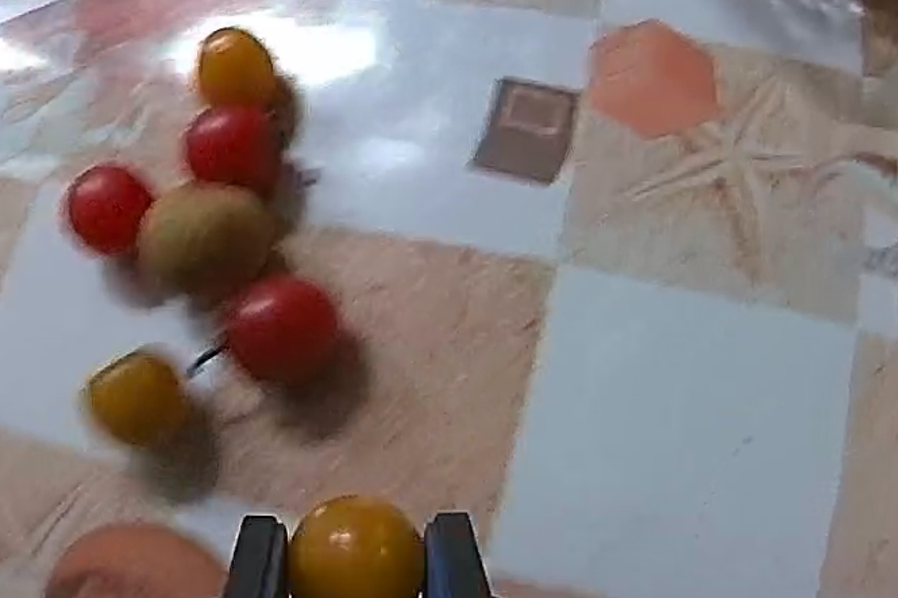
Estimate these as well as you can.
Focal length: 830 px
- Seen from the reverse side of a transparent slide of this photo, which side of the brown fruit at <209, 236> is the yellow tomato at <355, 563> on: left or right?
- Left
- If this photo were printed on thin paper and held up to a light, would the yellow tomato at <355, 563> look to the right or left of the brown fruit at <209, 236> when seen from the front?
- Right
